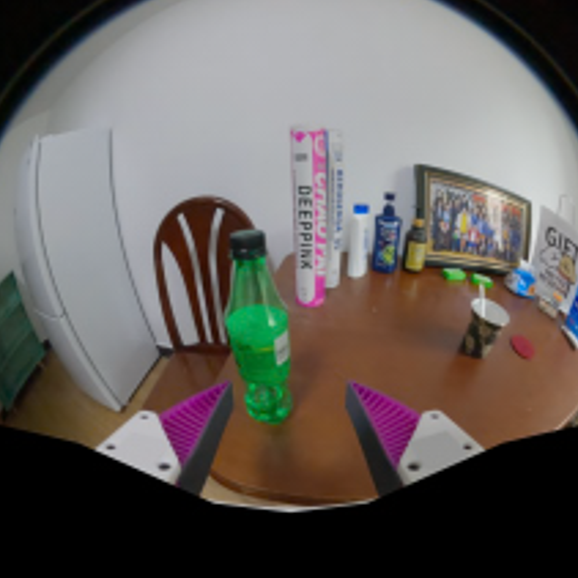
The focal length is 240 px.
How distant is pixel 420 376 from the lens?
34.2 centimetres

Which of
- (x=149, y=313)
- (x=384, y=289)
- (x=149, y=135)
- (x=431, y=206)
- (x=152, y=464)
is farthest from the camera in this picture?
(x=149, y=313)

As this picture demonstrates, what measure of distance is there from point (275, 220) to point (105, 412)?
1488 millimetres

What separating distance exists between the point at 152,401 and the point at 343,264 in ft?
2.73

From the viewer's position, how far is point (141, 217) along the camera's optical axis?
37.55 inches

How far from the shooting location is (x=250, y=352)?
0.22m

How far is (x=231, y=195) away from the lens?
0.85m

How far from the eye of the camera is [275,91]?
0.63m

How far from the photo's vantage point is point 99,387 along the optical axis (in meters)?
0.87

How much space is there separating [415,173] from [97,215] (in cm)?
138.0

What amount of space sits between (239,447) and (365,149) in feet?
2.85

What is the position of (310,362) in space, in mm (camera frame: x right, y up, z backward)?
(37, -126, -395)

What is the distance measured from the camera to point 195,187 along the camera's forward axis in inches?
33.58

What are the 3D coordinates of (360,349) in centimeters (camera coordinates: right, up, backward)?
(13.1, -11.0, -41.8)

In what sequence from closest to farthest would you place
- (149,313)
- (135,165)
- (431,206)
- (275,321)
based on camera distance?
(275,321), (431,206), (135,165), (149,313)

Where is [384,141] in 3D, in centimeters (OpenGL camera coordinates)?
(32.6, 51.0, -65.6)

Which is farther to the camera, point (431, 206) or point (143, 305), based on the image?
point (143, 305)

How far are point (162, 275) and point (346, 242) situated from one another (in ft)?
2.29

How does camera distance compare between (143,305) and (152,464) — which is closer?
(152,464)

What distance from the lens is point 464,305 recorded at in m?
0.52

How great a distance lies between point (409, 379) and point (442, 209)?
0.63m

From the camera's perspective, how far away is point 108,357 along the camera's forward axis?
0.97 meters

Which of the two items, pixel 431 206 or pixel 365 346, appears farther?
pixel 431 206
